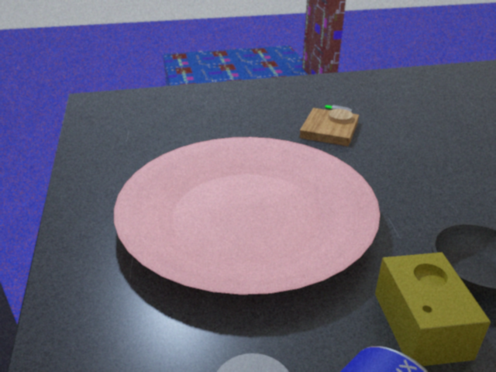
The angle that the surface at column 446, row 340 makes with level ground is 90 deg.
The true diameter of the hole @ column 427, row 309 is 7 millimetres.
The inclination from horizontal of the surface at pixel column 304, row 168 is 22 deg.
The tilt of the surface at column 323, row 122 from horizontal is 0 deg.
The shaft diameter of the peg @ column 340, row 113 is 32 millimetres.
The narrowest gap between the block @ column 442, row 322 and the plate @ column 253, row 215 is 22 millimetres.
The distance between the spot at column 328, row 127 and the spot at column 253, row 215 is 206 millimetres.
